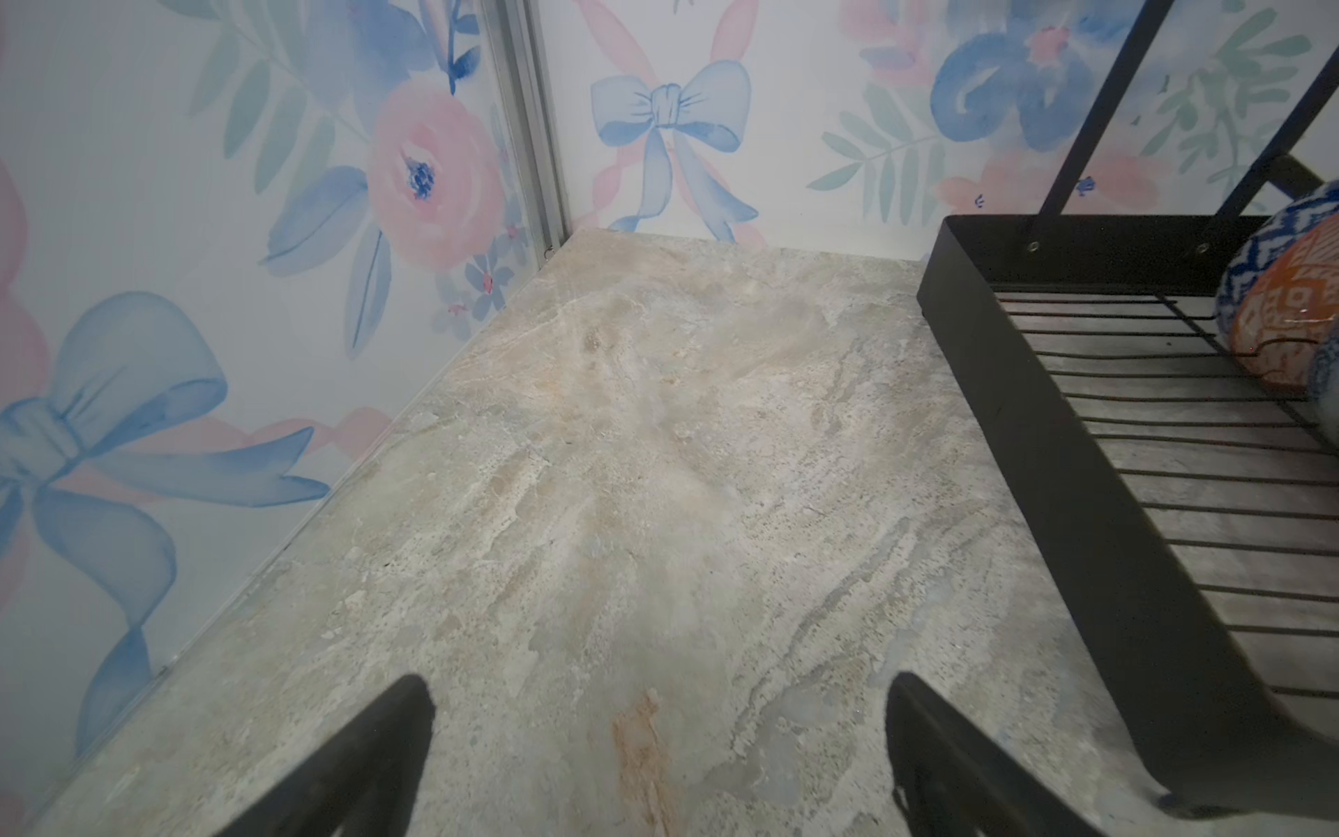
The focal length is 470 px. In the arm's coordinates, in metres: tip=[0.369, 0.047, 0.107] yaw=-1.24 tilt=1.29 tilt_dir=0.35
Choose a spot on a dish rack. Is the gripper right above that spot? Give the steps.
Dish rack: pixel (1169, 472)
Spot straight below the gripper: (668, 811)
Gap right in the picture ≈ 0.257 m
Gap up in the picture ≈ 0.123 m
Picture right, in the arm's axes = (cos(yaw), sin(yaw)) = (cos(-1.24), sin(-1.24)) = (0.325, -0.946)
Picture up, in the arm's axes = (-sin(yaw), cos(yaw)) = (0.946, 0.325)
Move = gap right × picture right + gap up × picture up = 0.257 × (0.325, -0.946) + 0.123 × (0.946, 0.325) = (0.200, -0.203) m
New position = tip + move = (0.369, 0.047) + (0.200, -0.203) = (0.569, -0.156) m
Distance to move = √(0.200² + (-0.203)²) = 0.285 m
Lined up (within 0.02 m)? 0.285 ≥ 0.02, so no
